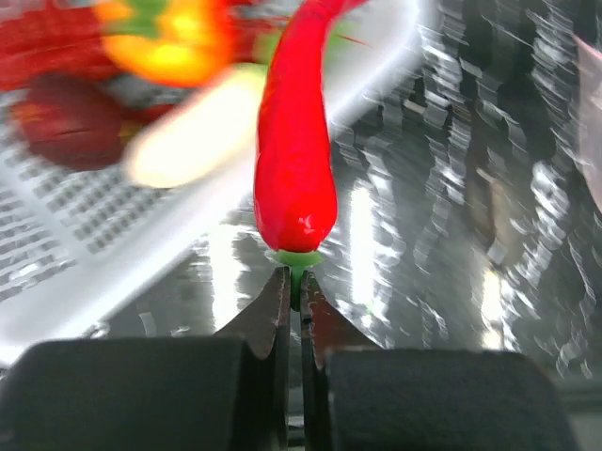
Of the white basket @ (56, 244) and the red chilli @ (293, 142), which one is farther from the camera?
That's the white basket.
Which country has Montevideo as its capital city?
Uruguay
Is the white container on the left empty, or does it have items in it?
It has items in it.
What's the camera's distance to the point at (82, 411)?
Roughly 2.9 centimeters from the viewpoint.
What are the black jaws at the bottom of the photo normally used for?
They are normally used for grasping and moving objects.
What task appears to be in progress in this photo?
Moving a red chilli by its stem
